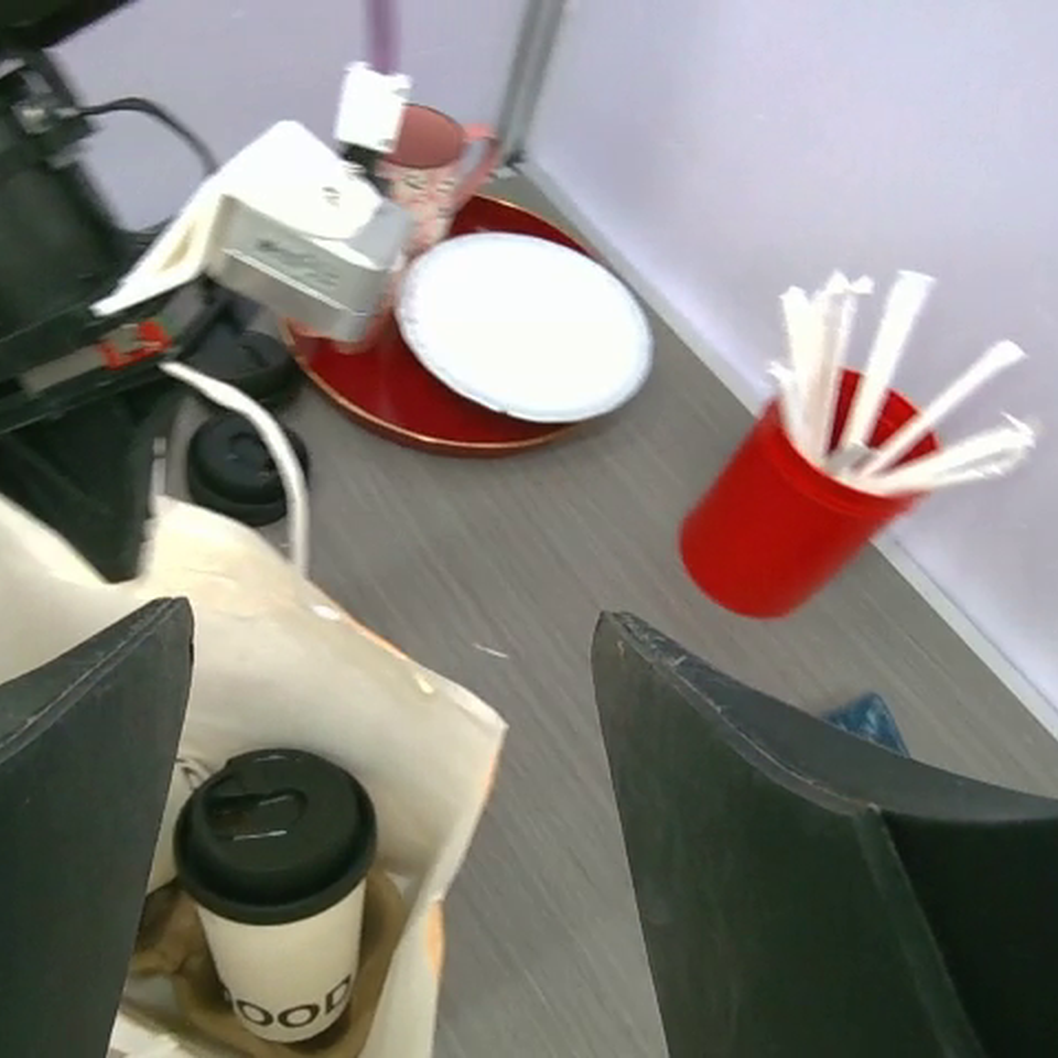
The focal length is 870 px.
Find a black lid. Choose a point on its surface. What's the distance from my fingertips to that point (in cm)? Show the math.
Where the fingertips would meet: pixel (388, 632), depth ≈ 14.9 cm
Black lid: pixel (276, 836), depth ≈ 34.6 cm
Forward = object depth - fingertip depth = 34.6 - 14.9 = 19.7 cm
Right of the fingertips ≈ -4.9 cm
Down from the fingertips ≈ 10.6 cm
Total distance = √(forward² + right² + down²) = √(19.7² + (-4.9)² + 10.6²) = 22.9 cm
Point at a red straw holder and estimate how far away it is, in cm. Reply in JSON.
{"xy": [776, 527], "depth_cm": 55.0}
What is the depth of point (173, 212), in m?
0.790
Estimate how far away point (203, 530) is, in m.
0.308
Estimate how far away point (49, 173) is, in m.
0.229
